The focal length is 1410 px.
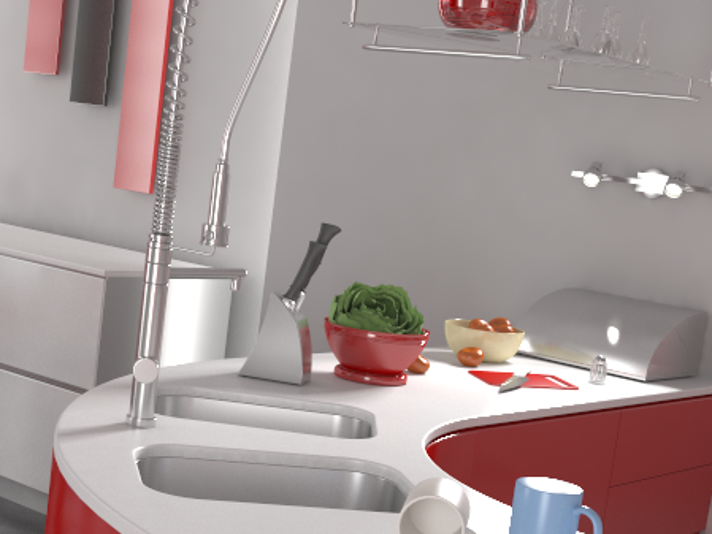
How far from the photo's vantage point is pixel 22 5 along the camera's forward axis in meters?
5.80

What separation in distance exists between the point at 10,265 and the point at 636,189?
2.16m

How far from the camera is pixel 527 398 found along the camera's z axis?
9.96 ft

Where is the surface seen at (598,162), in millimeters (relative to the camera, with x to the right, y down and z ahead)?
(651, -279, 3837)

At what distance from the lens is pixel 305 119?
459cm

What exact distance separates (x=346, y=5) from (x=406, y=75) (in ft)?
1.10

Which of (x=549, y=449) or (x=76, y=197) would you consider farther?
(x=76, y=197)

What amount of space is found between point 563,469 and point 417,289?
1339mm

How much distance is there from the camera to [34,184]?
5755 mm

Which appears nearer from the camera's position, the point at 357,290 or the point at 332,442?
the point at 332,442

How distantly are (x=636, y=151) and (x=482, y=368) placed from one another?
863mm

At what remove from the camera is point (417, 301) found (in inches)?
170

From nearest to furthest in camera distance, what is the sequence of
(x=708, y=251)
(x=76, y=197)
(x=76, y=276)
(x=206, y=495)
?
(x=206, y=495)
(x=708, y=251)
(x=76, y=276)
(x=76, y=197)

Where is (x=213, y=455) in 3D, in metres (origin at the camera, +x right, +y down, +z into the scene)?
(-0.22, 0.29, 2.17)

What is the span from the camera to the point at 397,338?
9.55ft

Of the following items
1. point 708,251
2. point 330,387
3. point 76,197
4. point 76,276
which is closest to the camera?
point 330,387

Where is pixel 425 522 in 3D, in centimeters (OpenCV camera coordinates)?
(9, 32, 172)

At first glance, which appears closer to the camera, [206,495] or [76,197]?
[206,495]

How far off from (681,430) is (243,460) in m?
1.64

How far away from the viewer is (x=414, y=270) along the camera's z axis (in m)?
4.32

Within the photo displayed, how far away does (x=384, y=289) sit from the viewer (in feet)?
10.00

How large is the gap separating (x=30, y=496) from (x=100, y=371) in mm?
595

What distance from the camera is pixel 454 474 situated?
270 centimetres
